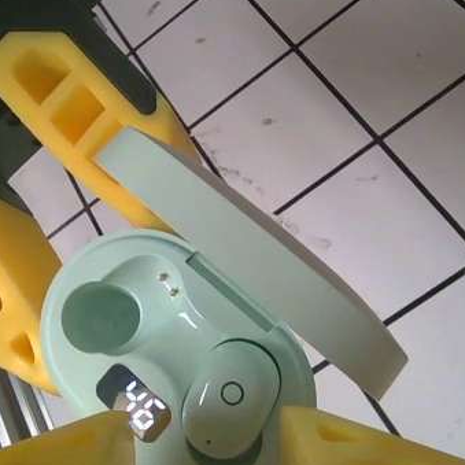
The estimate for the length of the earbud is twenty-two millimetres.
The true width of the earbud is fifteen millimetres.
